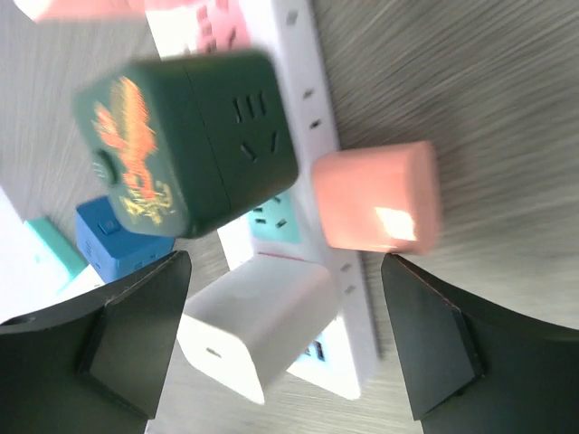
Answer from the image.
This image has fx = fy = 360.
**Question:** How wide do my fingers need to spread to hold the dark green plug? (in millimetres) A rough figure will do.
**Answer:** I'd estimate 54mm.

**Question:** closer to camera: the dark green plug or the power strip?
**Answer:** the dark green plug

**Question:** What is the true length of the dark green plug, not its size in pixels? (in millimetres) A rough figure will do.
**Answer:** About 76mm, I think.

